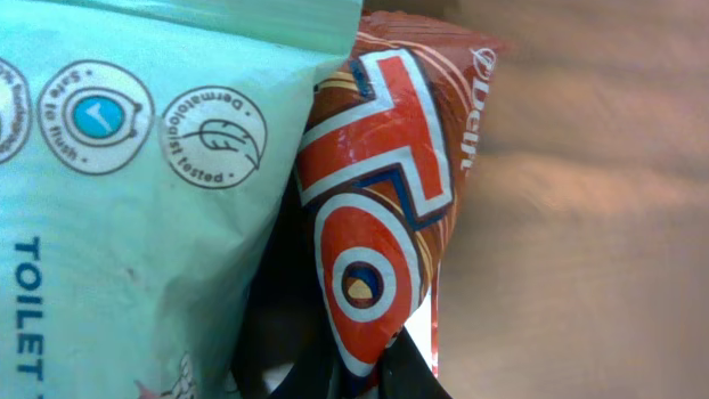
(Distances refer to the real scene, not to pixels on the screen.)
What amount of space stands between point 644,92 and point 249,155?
127 millimetres

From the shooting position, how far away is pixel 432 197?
0.072 m

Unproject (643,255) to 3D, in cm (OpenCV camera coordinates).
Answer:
(10.1, 2.0, 12.8)

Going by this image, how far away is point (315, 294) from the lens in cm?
9.2

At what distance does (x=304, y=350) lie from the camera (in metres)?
0.071

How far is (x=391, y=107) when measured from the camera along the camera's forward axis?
0.070m

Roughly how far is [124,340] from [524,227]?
102 millimetres

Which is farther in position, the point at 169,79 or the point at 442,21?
the point at 442,21

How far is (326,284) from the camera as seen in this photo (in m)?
0.073

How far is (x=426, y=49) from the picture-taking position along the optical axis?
0.077m

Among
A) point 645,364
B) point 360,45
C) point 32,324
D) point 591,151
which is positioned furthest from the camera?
point 645,364

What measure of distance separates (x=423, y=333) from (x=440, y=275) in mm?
16

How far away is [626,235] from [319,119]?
11.5cm

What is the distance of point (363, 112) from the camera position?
7.0cm

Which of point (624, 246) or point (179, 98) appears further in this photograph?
point (624, 246)

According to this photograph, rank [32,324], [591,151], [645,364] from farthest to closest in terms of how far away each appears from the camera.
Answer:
[645,364] > [591,151] > [32,324]

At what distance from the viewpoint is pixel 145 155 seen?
0.187ft

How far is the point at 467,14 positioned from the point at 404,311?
76mm

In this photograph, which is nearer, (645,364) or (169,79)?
(169,79)

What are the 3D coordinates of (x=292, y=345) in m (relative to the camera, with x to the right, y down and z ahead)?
(-0.016, 0.037, 0.093)

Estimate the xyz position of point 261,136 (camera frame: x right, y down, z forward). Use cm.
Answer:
(-1.6, -1.1, 6.3)

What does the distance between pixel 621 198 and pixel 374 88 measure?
0.100m

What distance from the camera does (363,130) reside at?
0.070 metres
